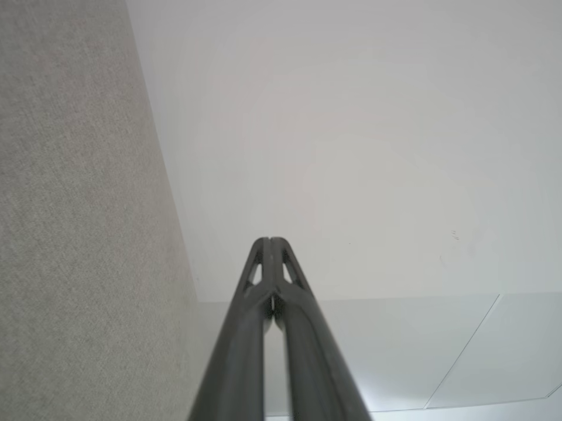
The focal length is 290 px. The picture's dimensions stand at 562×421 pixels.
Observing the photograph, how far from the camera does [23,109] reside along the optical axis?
0.517 ft

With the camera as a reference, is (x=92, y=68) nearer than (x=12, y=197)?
No

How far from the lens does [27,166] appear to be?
161mm

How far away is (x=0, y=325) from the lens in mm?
145

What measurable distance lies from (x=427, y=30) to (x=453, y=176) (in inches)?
11.12

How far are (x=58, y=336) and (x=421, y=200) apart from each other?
24.69 inches

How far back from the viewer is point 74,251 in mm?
200

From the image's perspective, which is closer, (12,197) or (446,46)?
(12,197)

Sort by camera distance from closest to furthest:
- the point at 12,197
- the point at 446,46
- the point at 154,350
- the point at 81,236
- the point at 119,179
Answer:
the point at 12,197 < the point at 81,236 < the point at 119,179 < the point at 154,350 < the point at 446,46

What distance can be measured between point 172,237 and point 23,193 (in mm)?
263

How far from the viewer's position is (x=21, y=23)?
15.5cm

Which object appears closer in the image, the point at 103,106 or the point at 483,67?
the point at 103,106

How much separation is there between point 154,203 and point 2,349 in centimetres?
21.7

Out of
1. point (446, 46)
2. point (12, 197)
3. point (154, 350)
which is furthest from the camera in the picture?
point (446, 46)

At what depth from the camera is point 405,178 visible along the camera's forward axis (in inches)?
23.18

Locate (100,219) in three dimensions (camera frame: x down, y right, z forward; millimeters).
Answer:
(7, -148, 232)

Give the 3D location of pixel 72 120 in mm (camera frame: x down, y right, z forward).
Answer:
(-65, -150, 199)

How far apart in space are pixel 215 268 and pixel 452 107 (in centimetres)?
64.4

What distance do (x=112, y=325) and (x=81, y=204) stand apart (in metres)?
0.111

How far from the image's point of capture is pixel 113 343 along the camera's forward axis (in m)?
0.247

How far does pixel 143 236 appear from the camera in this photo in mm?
311

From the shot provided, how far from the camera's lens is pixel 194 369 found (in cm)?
51.7

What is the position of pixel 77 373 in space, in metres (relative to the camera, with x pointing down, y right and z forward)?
(0.118, -0.146, 0.203)
